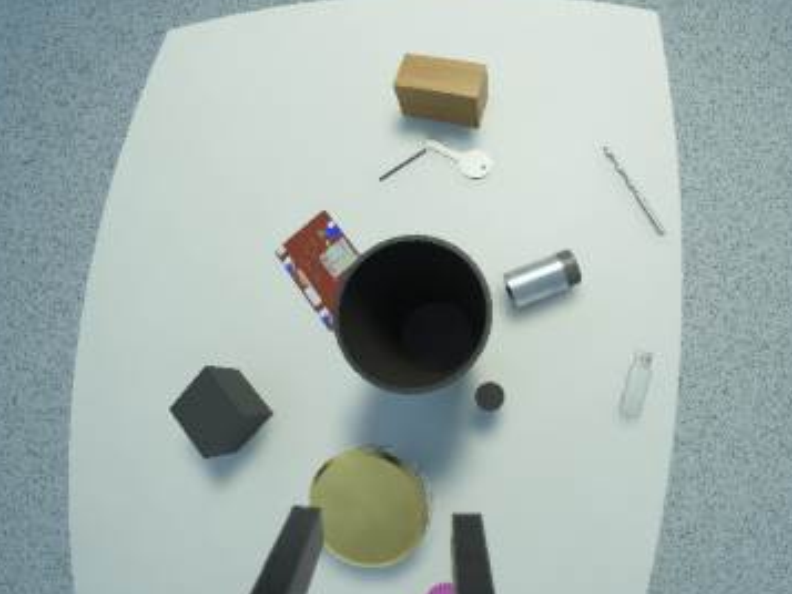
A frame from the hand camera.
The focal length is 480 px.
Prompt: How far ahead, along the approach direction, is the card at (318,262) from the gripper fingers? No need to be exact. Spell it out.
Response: two hundred sixty-four millimetres

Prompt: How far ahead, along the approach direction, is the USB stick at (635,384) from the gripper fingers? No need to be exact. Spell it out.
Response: one hundred ninety-nine millimetres

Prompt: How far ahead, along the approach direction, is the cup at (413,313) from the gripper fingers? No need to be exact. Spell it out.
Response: two hundred thirty-nine millimetres

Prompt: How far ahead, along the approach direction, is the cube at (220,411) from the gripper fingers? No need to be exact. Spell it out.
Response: one hundred ninety millimetres

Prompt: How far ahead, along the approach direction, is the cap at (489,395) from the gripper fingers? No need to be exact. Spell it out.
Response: one hundred ninety-one millimetres

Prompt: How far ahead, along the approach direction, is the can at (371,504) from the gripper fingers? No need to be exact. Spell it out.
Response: one hundred seventy millimetres

